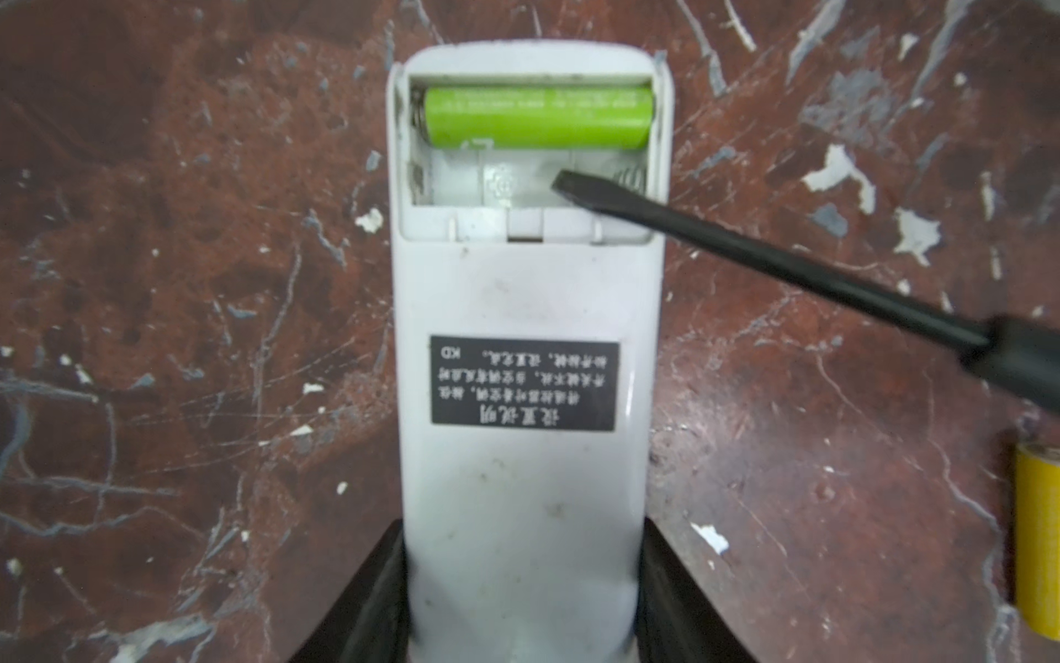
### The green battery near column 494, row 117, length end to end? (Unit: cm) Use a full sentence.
The object referred to as the green battery near column 494, row 117 is roughly 4.5 cm long.

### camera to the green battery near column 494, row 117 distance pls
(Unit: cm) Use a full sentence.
The green battery near column 494, row 117 is at a depth of 7.1 cm.

